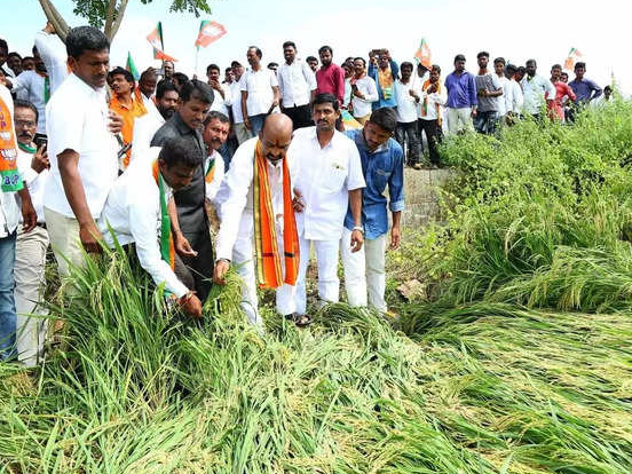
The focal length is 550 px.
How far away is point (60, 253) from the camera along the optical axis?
2.85 metres

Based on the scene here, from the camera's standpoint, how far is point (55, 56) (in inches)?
163

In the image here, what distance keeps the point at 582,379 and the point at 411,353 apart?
0.90m

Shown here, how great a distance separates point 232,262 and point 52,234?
4.07 ft

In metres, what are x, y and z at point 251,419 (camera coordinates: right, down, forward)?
(-0.28, 0.78, 2.36)

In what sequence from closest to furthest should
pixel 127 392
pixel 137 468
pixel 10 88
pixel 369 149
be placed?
pixel 137 468
pixel 127 392
pixel 369 149
pixel 10 88

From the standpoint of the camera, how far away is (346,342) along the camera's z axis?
3223 mm

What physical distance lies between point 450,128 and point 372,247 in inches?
190

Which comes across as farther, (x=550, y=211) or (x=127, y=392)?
(x=550, y=211)

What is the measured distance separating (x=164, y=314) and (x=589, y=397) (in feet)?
6.89

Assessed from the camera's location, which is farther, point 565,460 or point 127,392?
point 127,392

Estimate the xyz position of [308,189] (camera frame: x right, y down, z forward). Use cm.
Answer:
(-6, -36, 411)

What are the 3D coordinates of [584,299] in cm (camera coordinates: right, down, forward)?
(185, 43, 375)

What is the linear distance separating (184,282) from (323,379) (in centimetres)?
95

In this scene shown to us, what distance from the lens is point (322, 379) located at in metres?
2.72

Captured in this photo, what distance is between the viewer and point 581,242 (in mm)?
4309

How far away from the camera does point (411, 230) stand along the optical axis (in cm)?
677

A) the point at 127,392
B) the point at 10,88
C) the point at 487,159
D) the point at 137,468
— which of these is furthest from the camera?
the point at 487,159

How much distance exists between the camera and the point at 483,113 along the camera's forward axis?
8721 millimetres

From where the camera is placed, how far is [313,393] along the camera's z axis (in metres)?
2.62

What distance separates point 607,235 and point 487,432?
2.64 metres

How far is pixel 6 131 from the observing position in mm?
2857

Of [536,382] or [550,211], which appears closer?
[536,382]
